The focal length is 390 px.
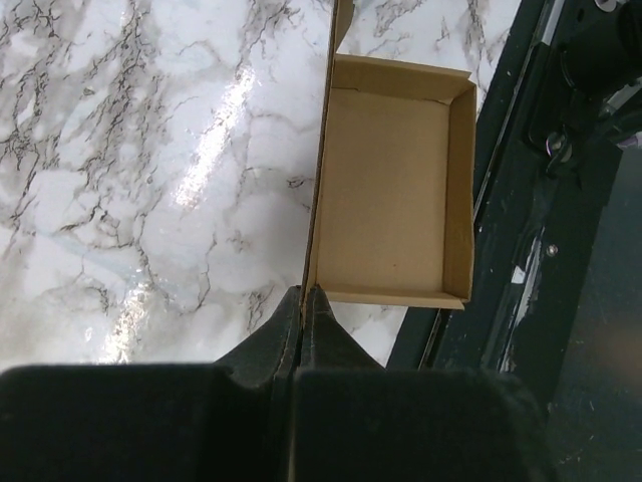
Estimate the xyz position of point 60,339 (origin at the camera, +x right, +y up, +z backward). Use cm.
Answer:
(-16.4, -5.9, -24.3)

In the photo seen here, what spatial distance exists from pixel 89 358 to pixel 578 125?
454mm

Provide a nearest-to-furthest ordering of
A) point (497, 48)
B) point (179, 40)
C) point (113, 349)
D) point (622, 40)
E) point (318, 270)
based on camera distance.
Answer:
point (318, 270)
point (113, 349)
point (179, 40)
point (622, 40)
point (497, 48)

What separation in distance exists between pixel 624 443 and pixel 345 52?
431mm

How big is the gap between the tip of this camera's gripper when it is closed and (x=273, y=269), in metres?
0.14

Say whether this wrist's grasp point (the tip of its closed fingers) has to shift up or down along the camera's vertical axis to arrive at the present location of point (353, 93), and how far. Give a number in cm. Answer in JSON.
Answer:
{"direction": "up", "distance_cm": 11.2}

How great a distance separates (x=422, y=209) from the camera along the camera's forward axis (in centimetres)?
23.6

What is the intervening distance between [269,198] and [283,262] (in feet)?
0.16

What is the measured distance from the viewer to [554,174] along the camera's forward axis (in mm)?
365

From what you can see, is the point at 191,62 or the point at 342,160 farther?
the point at 191,62

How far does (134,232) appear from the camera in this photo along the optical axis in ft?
0.86

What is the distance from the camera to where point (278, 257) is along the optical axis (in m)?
0.29

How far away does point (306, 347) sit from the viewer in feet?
0.29

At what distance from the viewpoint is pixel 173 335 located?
262mm

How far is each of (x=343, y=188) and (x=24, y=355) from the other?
219mm

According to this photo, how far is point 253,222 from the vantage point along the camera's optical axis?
0.28 metres

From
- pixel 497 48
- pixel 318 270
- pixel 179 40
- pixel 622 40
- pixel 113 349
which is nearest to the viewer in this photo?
pixel 318 270

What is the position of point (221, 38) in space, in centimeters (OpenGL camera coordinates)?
(-7.6, 15.4, -29.0)

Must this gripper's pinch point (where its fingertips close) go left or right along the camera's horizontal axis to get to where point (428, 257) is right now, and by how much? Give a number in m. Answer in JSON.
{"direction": "right", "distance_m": 0.069}

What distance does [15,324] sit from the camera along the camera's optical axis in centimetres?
23.7

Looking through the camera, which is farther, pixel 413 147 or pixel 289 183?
pixel 289 183

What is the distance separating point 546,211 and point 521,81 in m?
0.13

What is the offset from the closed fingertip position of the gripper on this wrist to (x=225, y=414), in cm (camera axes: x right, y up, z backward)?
(-0.4, 0.1, 10.7)

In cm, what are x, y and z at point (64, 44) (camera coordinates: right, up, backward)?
(-17.2, 13.4, -25.9)

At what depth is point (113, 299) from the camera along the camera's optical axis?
0.832 ft

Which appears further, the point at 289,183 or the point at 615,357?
the point at 615,357

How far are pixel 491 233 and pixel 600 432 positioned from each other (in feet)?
0.69
